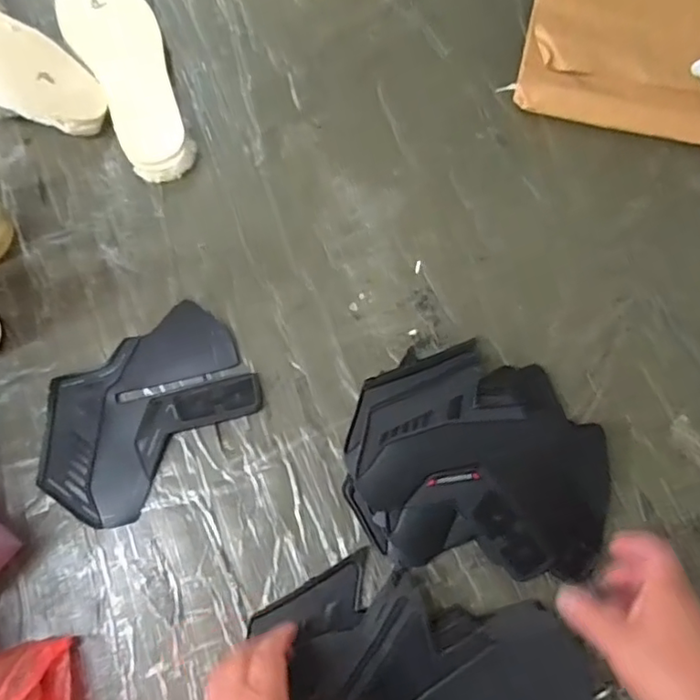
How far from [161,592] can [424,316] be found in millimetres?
319

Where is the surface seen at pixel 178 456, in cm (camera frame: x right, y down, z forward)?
(-14.5, 9.0, 50.7)

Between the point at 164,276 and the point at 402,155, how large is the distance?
0.855 ft

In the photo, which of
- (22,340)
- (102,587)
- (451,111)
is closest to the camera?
(102,587)

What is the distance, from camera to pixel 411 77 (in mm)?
621

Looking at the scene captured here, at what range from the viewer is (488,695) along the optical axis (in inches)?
16.99

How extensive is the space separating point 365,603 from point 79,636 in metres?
0.220

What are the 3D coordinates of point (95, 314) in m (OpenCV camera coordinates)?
(-0.230, -0.032, 0.541)

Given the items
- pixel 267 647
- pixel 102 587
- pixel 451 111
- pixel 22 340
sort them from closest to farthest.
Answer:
pixel 267 647, pixel 102 587, pixel 22 340, pixel 451 111

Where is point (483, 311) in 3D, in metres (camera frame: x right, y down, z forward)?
(0.123, -0.036, 0.552)

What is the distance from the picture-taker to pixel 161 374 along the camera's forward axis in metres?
0.530

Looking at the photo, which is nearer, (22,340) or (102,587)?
(102,587)

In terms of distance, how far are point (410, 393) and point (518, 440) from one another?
9.5 cm

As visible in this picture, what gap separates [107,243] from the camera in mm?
567

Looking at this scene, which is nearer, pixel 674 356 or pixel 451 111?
pixel 674 356

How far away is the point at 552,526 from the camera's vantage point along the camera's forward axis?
0.472 metres

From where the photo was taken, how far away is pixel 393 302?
55.0 cm

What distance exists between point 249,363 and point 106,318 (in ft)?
0.444

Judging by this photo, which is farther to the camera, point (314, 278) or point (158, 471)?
point (314, 278)

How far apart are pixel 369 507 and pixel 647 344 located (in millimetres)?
290

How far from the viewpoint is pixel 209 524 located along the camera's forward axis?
49.0cm

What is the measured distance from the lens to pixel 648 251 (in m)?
0.560

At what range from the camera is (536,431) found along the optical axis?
1.604ft
